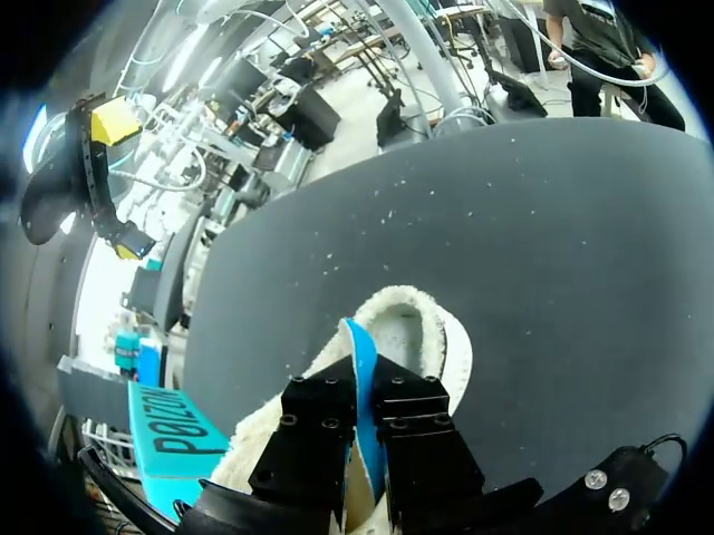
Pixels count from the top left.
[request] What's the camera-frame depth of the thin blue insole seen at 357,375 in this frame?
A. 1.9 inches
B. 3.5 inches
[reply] B
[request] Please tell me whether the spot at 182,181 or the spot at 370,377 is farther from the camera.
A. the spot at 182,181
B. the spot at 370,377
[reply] A
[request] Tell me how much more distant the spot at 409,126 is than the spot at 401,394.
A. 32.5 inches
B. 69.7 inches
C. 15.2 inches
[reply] A
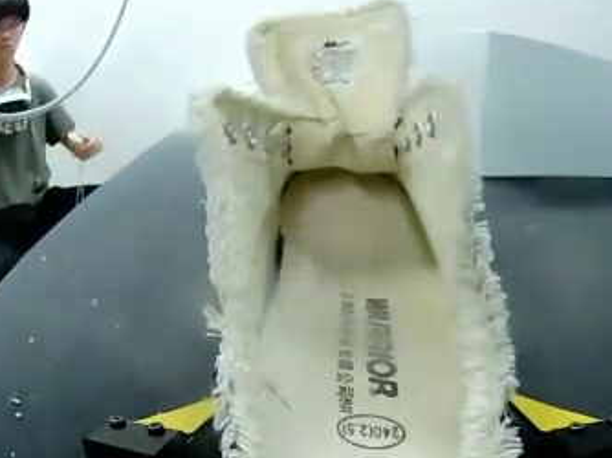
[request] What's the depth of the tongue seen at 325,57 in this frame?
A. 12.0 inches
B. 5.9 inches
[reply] B
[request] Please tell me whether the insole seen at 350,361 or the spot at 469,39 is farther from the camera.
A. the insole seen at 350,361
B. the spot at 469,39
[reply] B
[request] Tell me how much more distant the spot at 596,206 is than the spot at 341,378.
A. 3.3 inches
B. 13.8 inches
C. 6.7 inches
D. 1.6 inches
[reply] C
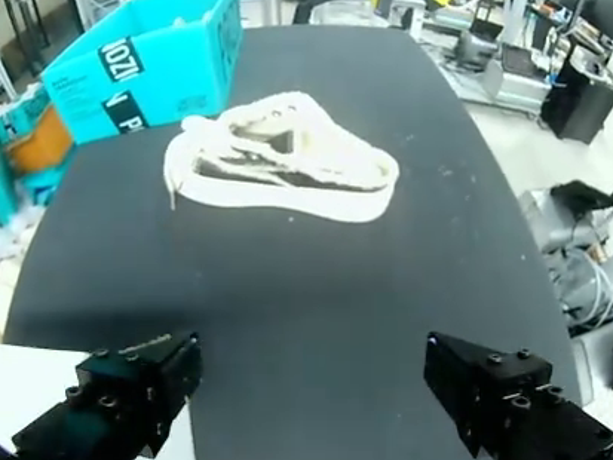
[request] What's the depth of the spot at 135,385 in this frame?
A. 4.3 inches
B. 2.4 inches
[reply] B
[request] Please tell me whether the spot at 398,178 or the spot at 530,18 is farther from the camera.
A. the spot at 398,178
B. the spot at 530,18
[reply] B
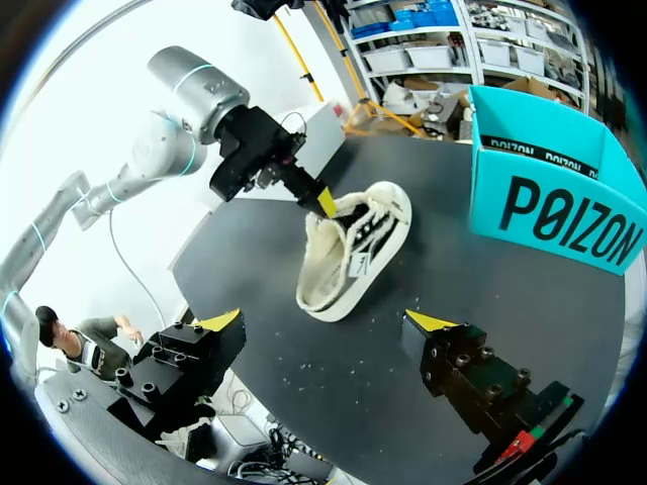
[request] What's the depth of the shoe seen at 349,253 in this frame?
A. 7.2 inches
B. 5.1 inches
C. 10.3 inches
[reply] C
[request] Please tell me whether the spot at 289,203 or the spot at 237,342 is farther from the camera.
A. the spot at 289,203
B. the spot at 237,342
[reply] A
